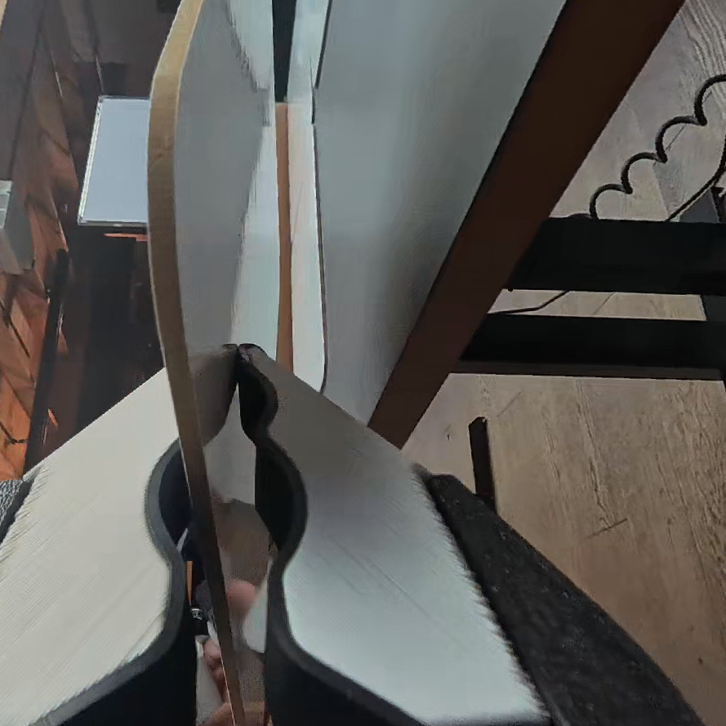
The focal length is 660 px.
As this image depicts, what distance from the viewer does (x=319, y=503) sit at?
9.1cm

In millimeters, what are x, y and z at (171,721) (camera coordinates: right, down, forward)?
(-22, 42, 70)

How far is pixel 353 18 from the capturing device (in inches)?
21.03

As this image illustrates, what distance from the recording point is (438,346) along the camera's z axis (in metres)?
0.345

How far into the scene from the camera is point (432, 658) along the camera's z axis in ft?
0.232

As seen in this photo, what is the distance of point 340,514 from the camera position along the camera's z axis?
8.9 cm

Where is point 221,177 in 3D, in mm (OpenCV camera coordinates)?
(-27, -33, 120)

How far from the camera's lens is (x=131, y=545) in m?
0.078

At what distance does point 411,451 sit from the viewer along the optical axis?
2.829m

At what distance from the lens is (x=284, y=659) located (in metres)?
0.069

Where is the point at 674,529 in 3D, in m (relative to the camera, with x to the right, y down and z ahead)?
(0.538, 0.311, 1.299)

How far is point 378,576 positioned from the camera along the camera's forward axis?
0.080 metres
